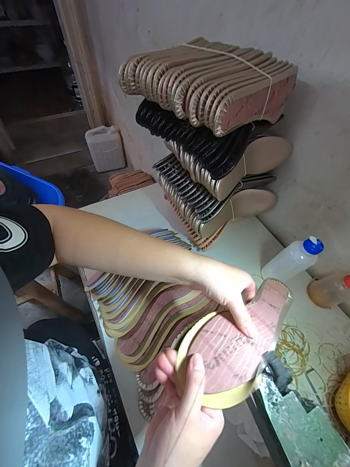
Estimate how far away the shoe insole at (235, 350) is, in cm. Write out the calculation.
Edge pixels: (271, 278), (202, 405)
True size: about 21.4 cm
Size in pixels = sqrt((271 - 202)^2 + (405 - 278)^2) = 145 px
Focal length: about 200 px
Depth = focal length * true size / size in pixels = 200 * 21.4 / 145 = 29.5 cm
